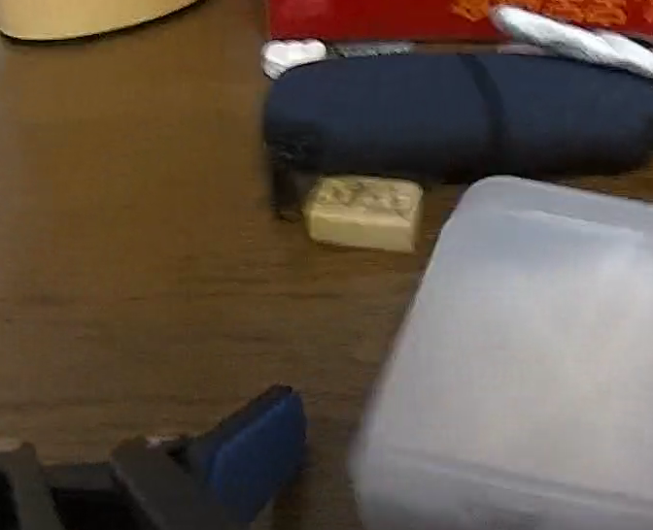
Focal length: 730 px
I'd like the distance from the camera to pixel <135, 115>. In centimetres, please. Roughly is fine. 29 cm
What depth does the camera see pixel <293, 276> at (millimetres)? 208 mm
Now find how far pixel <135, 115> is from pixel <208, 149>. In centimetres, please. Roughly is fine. 5 cm
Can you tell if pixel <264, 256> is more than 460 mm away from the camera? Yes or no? No
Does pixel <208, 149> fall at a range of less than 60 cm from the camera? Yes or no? Yes
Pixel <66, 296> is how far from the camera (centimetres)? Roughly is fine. 21 cm
